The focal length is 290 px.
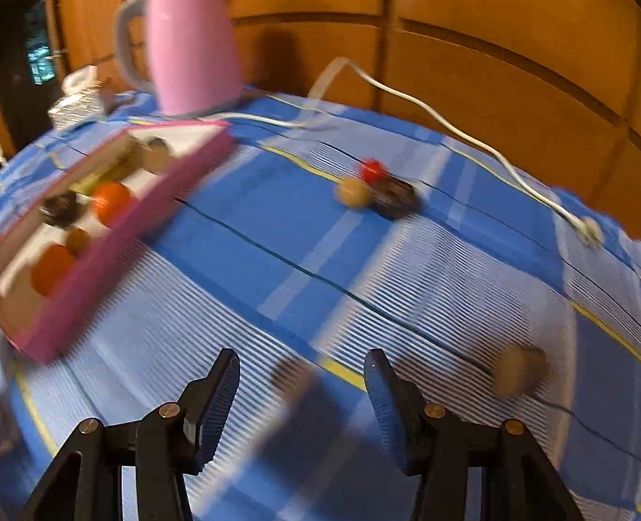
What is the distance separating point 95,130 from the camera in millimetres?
437

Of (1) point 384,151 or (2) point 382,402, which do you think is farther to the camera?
(1) point 384,151

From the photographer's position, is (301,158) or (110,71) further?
(110,71)

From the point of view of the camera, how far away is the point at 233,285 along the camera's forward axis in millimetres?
178

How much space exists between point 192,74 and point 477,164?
402 mm

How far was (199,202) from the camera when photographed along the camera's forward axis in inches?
9.06

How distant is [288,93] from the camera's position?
18.69 inches

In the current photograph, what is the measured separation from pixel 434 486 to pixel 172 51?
0.482 m

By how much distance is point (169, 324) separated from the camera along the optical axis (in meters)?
0.153

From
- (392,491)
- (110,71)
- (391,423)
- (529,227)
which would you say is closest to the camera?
(391,423)

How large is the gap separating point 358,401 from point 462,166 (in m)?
0.290

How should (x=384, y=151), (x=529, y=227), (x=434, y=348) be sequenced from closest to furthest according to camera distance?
1. (x=434, y=348)
2. (x=529, y=227)
3. (x=384, y=151)

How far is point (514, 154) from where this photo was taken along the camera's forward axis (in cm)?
34.0

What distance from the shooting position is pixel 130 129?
31.6 centimetres

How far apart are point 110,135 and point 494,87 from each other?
637 mm

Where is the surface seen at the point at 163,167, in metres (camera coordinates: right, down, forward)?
(-0.165, -0.102, 0.262)

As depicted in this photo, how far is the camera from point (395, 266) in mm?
199

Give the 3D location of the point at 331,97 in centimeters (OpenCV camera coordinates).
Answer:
(2.3, -28.4, 44.5)

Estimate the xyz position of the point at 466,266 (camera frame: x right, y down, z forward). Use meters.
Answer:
(0.112, 0.003, 0.202)

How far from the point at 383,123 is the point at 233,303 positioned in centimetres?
33.3

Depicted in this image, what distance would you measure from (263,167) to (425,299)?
0.192 m

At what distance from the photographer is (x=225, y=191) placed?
242 mm

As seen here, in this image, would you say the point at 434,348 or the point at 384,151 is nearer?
the point at 434,348
